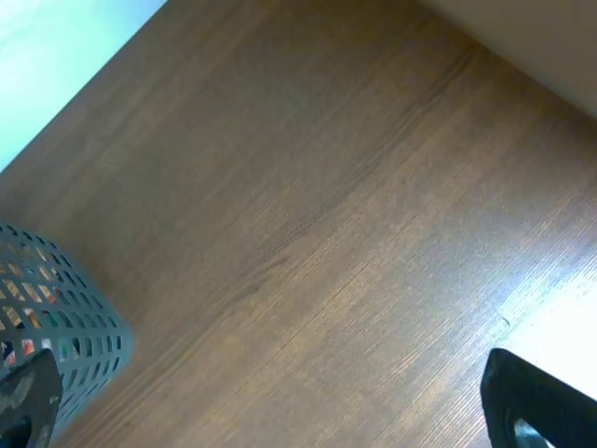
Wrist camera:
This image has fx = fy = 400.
What's the distance from my viewpoint to the spot at pixel [333, 144]? No need to be exact. 0.53 m
What is the distance between the camera and the table at [355, 224]? No need to be exact. 0.51 m
Tell me if the spot at pixel [294, 278] is nearer to the camera than 1 m. (yes/no) Yes
